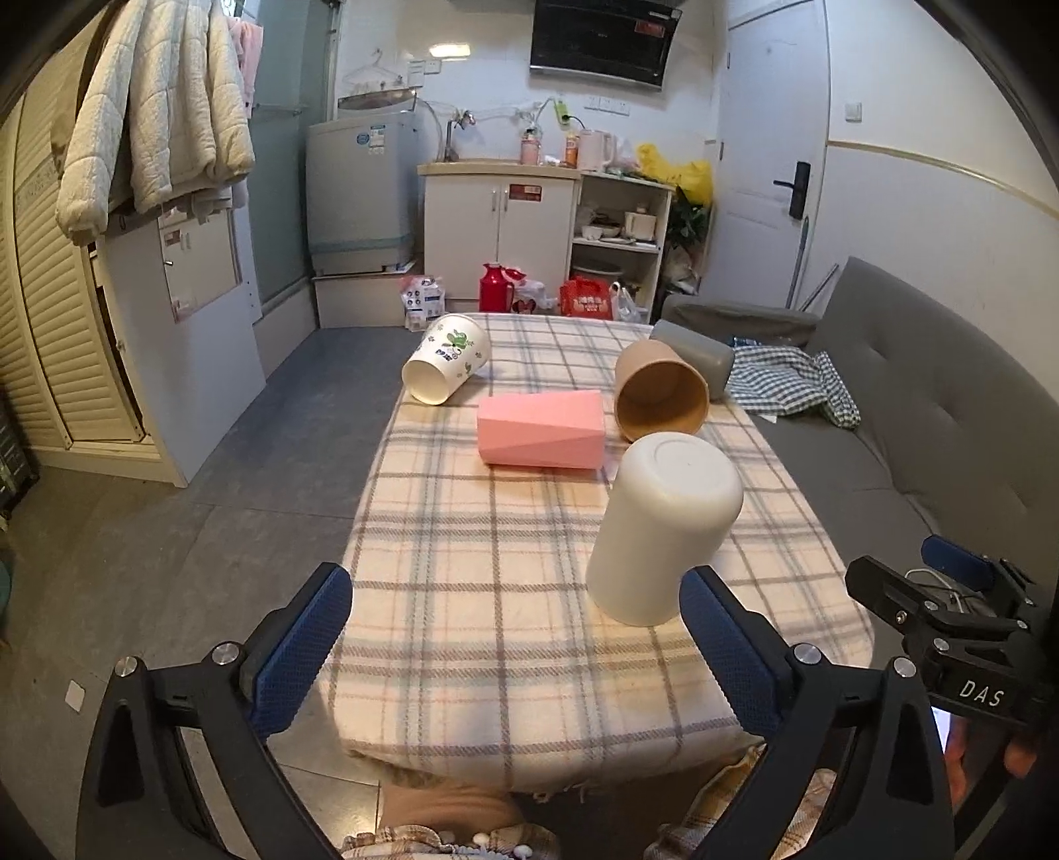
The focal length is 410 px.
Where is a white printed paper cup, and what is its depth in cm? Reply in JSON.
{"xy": [447, 358], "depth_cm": 38.0}
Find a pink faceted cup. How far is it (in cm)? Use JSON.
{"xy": [543, 430], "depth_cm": 30.5}
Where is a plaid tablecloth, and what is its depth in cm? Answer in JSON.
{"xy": [504, 596], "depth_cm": 24.2}
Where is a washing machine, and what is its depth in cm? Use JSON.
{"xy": [361, 192], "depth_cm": 148.1}
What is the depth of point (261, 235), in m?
1.246
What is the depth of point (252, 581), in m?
0.747
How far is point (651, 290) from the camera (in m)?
2.003
